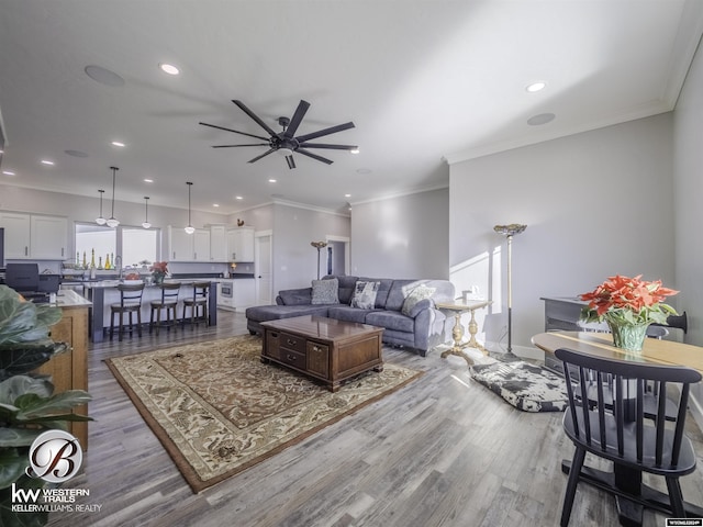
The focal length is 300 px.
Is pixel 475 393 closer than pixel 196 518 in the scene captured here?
No

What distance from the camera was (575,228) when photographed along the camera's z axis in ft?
12.2

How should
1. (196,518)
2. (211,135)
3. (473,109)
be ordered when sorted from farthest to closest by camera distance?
(211,135), (473,109), (196,518)

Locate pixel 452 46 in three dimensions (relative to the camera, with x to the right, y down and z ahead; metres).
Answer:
(0.79, -1.71, 2.36)

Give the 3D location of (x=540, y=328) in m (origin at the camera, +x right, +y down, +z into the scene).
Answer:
(2.52, 0.87, 3.98)

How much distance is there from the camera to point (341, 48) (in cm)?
240

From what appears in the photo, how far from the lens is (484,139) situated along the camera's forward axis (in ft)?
13.6

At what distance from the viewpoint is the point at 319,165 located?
5.16 metres

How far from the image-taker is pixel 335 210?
8.93 m

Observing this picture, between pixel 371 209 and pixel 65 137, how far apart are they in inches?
220

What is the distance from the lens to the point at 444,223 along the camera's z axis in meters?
6.33

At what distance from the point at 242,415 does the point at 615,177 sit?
4.67 m

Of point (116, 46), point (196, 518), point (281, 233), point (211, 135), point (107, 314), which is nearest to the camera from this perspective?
point (196, 518)

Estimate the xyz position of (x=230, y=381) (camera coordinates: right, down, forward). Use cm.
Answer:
(-126, 123, 310)

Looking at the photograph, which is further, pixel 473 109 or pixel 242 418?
pixel 473 109

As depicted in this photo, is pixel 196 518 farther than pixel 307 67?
No

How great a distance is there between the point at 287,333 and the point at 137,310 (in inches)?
129

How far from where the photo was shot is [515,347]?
4.13 meters

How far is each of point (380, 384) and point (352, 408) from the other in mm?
597

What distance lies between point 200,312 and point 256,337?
7.68 feet

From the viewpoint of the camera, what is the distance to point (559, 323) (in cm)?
337

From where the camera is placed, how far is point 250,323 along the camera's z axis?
16.7ft

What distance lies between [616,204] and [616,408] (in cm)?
319
